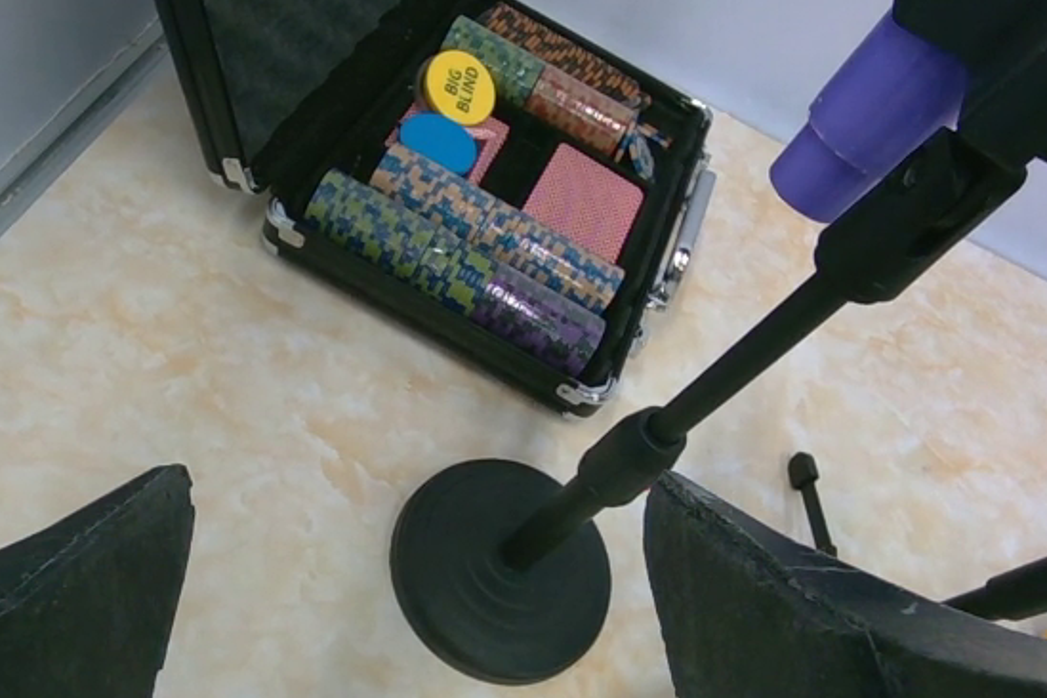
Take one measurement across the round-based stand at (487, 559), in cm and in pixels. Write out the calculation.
Physical size ≈ 10.8 cm
Endpoints: (423, 485), (575, 661)
Apparent size = √((575 - 423)² + (661 - 485)²) = 233 px
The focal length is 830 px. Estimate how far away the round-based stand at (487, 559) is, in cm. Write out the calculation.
Depth = focal length × physical size / apparent size = 830 × 10.8 / 233 = 38.5 cm
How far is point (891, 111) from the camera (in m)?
0.202
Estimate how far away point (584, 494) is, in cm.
31.4
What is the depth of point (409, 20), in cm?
54.3
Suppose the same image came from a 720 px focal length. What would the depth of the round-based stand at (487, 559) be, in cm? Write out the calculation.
Depth = focal length × physical size / apparent size = 720 × 10.8 / 233 = 33.4 cm
